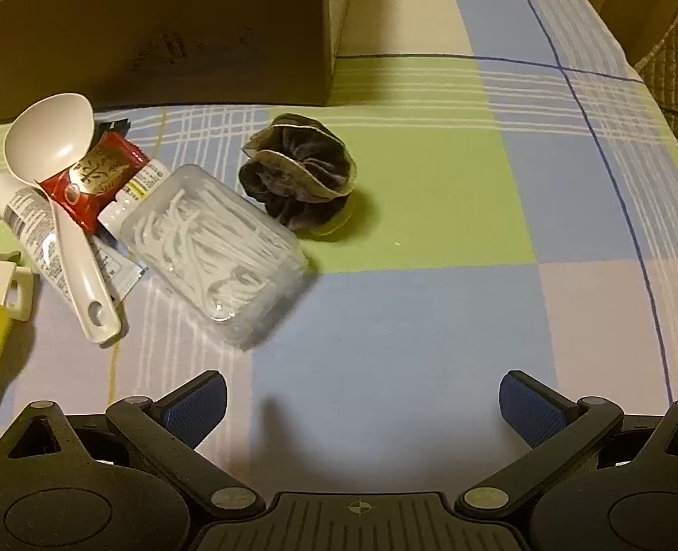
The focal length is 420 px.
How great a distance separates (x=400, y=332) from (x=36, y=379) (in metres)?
0.203

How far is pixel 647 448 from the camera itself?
0.061 meters

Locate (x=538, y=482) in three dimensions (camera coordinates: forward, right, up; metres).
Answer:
(0.060, 0.032, -0.034)

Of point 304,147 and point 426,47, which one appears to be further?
point 426,47

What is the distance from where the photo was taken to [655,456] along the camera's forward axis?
0.058m

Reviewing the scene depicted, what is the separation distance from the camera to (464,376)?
0.196m

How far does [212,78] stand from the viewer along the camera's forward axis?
0.247 m

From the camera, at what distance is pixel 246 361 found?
0.201m

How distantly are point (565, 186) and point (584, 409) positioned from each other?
0.196 metres

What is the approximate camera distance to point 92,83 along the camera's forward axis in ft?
0.796

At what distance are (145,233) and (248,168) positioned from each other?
0.205 feet

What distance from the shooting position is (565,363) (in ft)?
0.643

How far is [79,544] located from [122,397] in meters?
0.169

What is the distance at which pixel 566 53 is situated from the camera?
0.966 feet

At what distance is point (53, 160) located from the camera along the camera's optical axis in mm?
248

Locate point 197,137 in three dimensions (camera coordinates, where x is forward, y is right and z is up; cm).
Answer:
(26.2, -9.2, 8.8)

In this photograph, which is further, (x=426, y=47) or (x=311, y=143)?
(x=426, y=47)

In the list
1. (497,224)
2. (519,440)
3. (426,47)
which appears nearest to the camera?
(519,440)

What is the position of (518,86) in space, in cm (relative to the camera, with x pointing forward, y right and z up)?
(27.7, 12.9, 13.8)

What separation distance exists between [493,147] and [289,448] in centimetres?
20.8

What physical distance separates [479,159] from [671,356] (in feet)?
0.546

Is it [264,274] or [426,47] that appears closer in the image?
[264,274]

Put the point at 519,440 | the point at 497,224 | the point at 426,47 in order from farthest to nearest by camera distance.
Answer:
the point at 426,47 → the point at 497,224 → the point at 519,440
